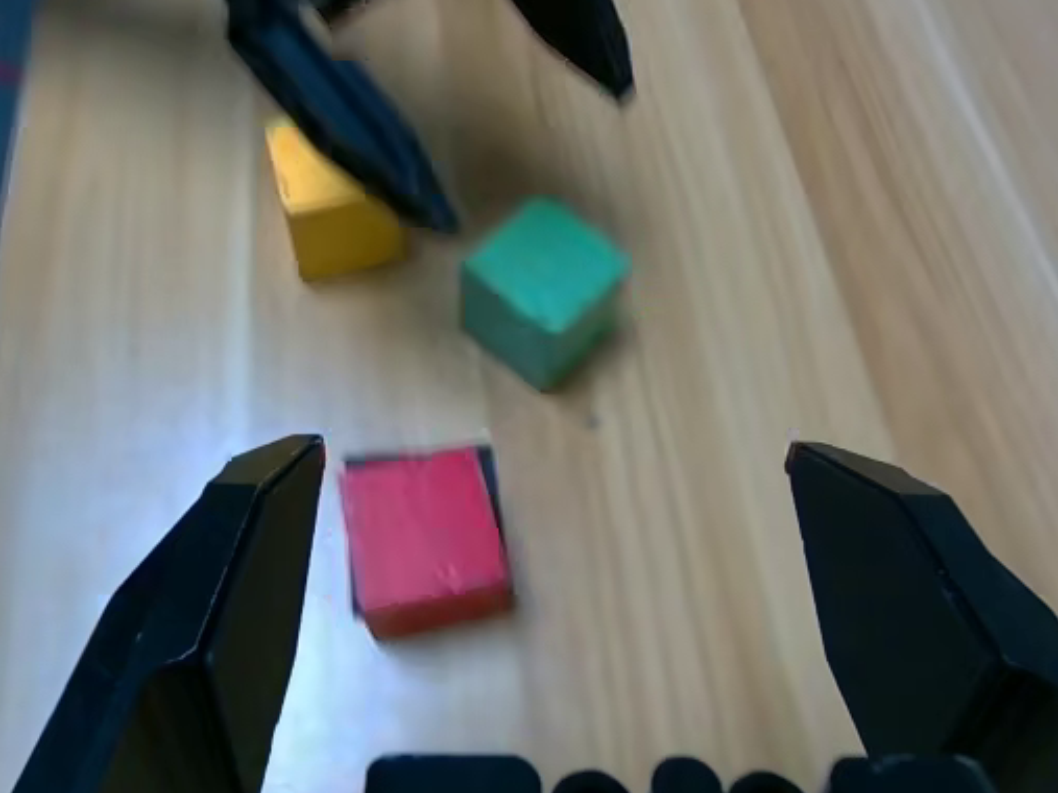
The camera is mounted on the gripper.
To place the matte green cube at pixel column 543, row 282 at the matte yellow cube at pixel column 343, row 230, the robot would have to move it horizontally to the left in the image.
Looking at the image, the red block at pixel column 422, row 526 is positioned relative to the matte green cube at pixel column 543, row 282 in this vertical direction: down.
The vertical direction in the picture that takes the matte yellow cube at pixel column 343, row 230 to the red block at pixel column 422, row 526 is down.
